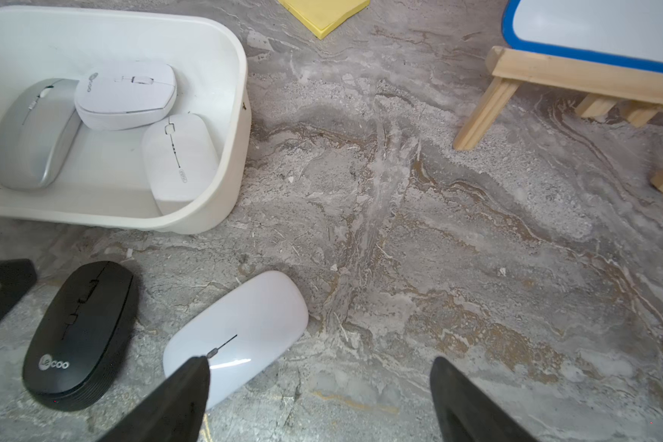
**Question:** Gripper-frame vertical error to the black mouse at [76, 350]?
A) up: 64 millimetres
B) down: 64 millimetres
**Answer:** B

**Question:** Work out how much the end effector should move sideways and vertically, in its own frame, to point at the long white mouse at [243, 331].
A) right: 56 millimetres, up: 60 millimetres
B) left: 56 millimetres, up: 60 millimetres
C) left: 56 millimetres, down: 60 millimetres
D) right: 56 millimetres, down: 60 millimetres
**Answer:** C

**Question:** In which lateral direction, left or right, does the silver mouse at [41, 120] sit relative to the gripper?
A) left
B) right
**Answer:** A

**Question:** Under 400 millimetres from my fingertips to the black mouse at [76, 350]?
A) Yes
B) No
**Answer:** A

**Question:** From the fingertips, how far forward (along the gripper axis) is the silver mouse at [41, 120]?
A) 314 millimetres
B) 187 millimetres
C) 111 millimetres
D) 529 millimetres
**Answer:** B

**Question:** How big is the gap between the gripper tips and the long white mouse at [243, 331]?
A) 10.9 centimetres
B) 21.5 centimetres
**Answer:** A

